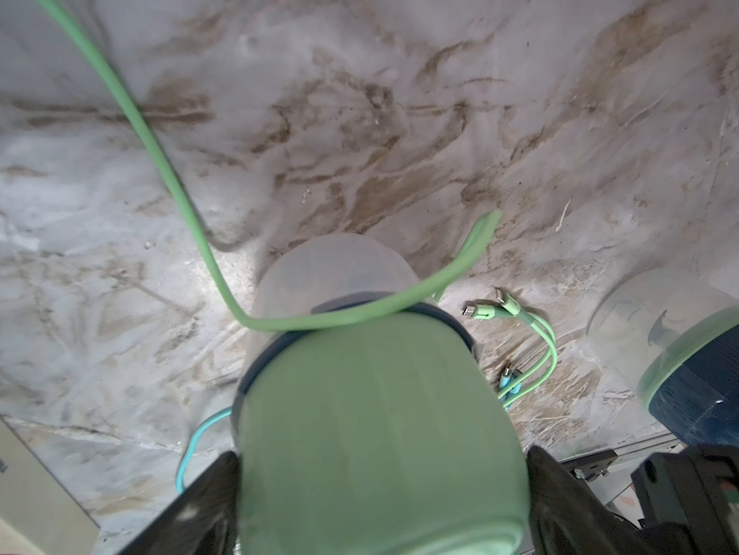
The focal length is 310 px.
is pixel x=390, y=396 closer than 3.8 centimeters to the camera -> No
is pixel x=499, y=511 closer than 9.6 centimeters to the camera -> Yes
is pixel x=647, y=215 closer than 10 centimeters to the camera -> No
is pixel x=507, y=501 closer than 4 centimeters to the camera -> No
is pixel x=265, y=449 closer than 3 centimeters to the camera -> No
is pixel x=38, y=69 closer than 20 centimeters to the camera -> Yes
